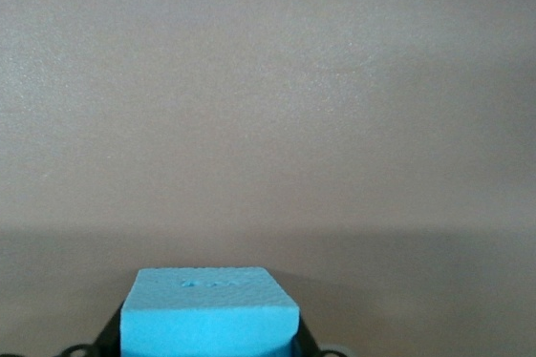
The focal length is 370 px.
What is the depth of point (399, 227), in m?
0.18
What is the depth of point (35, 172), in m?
0.17
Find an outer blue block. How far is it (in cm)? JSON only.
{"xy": [207, 332], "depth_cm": 11.8}
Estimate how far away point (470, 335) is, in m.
0.19
